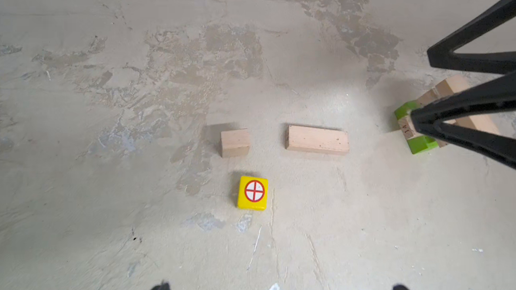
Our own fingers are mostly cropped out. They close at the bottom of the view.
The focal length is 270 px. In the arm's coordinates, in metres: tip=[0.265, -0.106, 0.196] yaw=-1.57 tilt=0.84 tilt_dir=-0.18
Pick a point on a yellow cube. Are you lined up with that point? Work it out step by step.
Yellow cube: at (252, 192)
Spot straight below the gripper: (241, 243)
Gap right in the picture ≈ 0.008 m
Gap up in the picture ≈ 0.046 m
Picture right, in the arm's axes = (cos(yaw), sin(yaw)) = (cos(-1.57), sin(-1.57)) = (0.001, -1.000)
Picture up, in the arm's axes = (-sin(yaw), cos(yaw)) = (1.000, 0.001)
Move = gap right · picture right + gap up · picture up = 0.008 · (0.001, -1.000) + 0.046 · (1.000, 0.001) = (0.046, -0.008) m
New position = tip + move = (0.265, -0.106) + (0.046, -0.008) = (0.311, -0.114) m
Distance to move = √(0.046² + (-0.008)²) = 0.047 m
Lined up (within 0.02 m)? 0.047 ≥ 0.02, so no
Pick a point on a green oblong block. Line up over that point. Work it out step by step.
Green oblong block: at (420, 144)
Spot straight below the gripper: (241, 243)
Gap right in the picture ≈ 0.220 m
Gap up in the picture ≈ 0.105 m
Picture right, in the arm's axes = (cos(yaw), sin(yaw)) = (cos(-1.57), sin(-1.57)) = (0.001, -1.000)
Picture up, in the arm's axes = (-sin(yaw), cos(yaw)) = (1.000, 0.001)
Move = gap right · picture right + gap up · picture up = 0.220 · (0.001, -1.000) + 0.105 · (1.000, 0.001) = (0.105, -0.220) m
New position = tip + move = (0.265, -0.106) + (0.105, -0.220) = (0.370, -0.326) m
Distance to move = √(0.105² + (-0.220)²) = 0.244 m
Lined up to begin with (within 0.02 m)? 0.244 ≥ 0.02, so no
